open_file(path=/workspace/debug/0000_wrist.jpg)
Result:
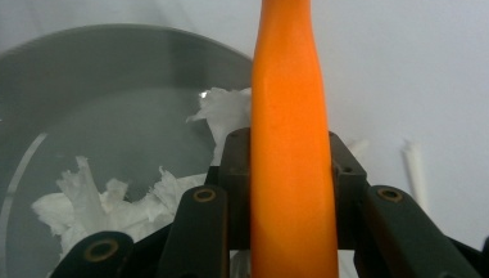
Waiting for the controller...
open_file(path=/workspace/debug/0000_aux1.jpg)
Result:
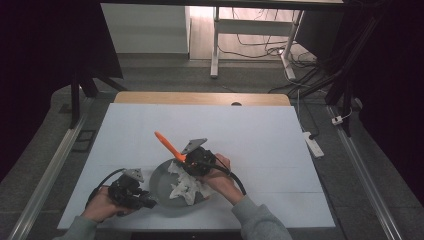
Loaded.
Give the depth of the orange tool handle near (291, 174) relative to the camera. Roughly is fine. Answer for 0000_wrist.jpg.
8 cm
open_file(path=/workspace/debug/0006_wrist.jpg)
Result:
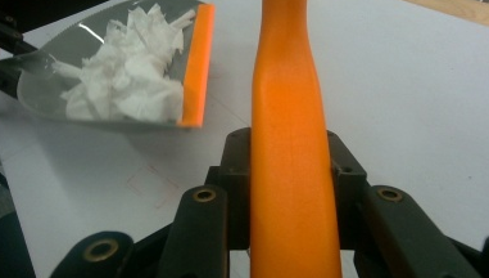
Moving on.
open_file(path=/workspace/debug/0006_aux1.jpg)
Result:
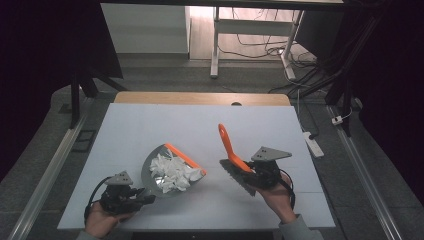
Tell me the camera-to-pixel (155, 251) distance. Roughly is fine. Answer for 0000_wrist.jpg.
7 cm
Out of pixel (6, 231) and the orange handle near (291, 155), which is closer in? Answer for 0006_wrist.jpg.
the orange handle near (291, 155)
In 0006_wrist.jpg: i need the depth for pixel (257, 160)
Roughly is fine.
8 cm
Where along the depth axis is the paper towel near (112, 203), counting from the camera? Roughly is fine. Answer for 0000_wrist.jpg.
14 cm
